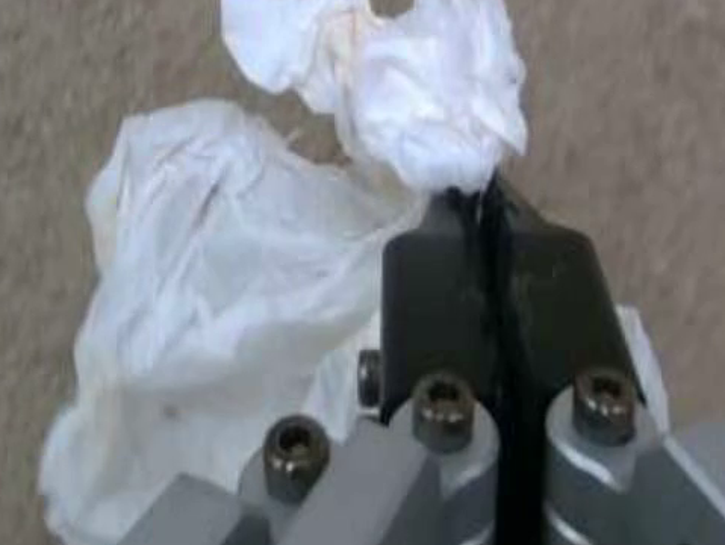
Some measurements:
**Which one is more distant from the lens: the surface at [80, 456] or the surface at [631, 24]?
A) the surface at [80, 456]
B) the surface at [631, 24]**
B

**In terms of depth, which comes first from the camera: the surface at [258, 227] or the surface at [58, 140]?
A) the surface at [258, 227]
B) the surface at [58, 140]**
A

**Answer this for the image: the surface at [616, 32] closer to the camera than the crumpled white tissue @ [364, 111]?
A) Yes
B) No**
B

